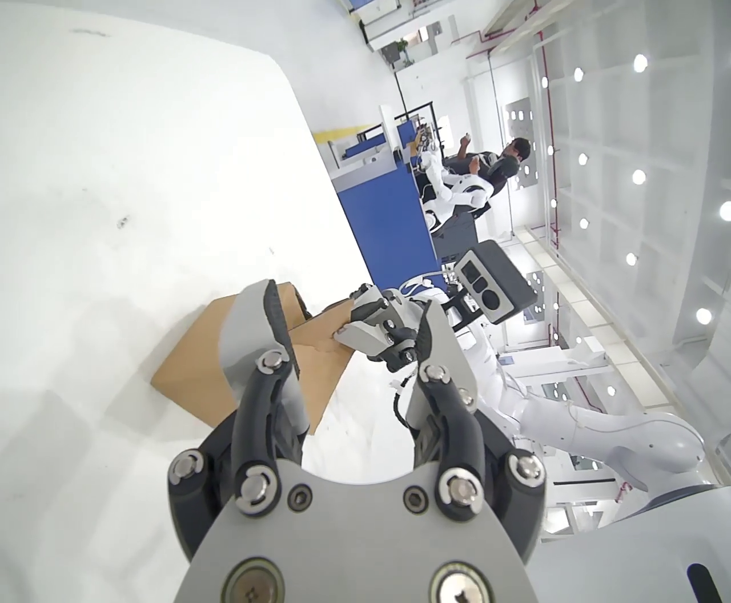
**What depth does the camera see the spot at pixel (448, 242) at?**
I'd estimate 5.38 meters.

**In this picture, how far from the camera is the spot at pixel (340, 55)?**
I'd say 3.73 meters.

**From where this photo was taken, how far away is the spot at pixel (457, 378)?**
I'd say 0.09 meters.

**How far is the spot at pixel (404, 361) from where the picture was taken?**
Depth: 0.24 meters.

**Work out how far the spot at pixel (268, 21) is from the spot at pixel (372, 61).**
4.25 meters or so.

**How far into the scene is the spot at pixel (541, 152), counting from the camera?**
Estimated at 5.40 meters.

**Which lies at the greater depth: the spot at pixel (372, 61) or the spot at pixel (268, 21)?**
The spot at pixel (372, 61), it's more distant.

